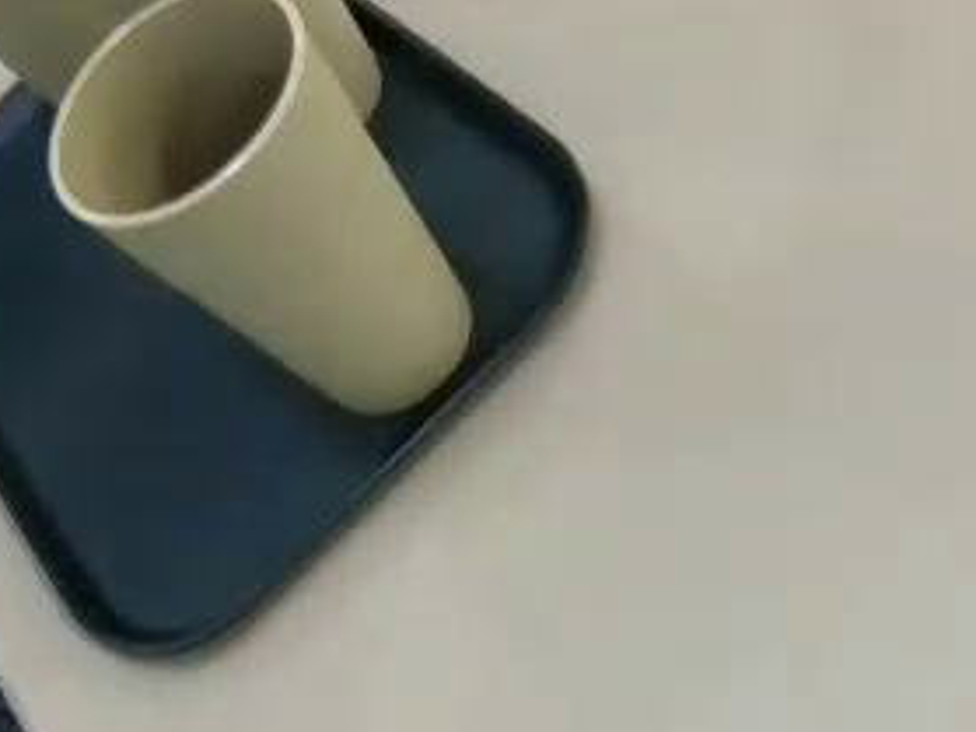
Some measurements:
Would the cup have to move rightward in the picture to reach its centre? Yes
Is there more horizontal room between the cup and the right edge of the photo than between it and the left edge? Yes
